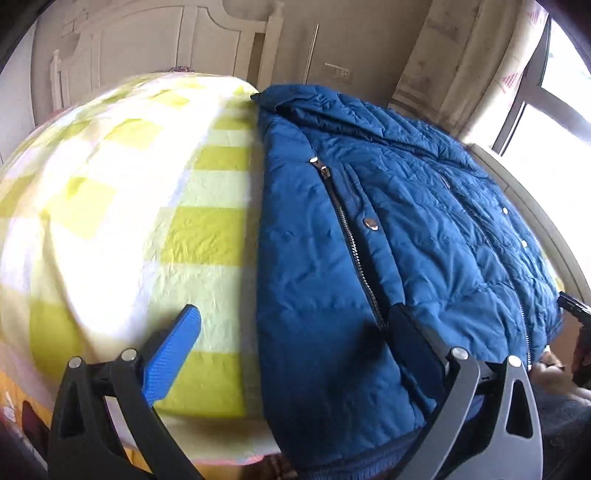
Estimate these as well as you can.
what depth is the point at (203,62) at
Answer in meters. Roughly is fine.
0.79
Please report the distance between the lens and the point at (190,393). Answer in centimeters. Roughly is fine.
9
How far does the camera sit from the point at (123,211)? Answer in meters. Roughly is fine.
0.14
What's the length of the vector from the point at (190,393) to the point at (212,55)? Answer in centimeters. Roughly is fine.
124
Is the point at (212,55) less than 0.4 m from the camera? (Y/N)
N
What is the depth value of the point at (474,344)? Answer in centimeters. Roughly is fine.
11
